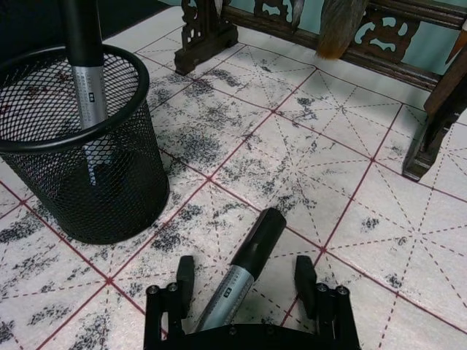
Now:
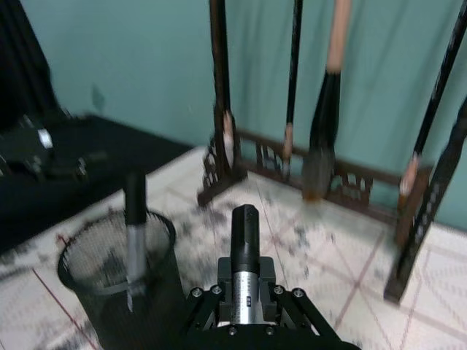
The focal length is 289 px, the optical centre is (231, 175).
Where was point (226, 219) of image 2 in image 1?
[213, 89]
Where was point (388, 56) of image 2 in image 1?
out of view
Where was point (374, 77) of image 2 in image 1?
out of view
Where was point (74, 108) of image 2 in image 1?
out of view
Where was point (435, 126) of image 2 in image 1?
out of view
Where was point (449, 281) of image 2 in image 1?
out of view
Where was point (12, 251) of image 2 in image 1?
out of view
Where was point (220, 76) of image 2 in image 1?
out of view
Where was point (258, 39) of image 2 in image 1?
out of view
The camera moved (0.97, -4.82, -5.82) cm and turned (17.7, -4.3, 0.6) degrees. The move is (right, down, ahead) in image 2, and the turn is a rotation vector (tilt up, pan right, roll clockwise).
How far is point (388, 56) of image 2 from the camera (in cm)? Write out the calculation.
Same point in image 1: out of view, so can't triangulate
Depth ≈ 31.8 cm
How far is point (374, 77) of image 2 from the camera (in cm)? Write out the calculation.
Same point in image 1: out of view, so can't triangulate
Depth ≈ 33.6 cm
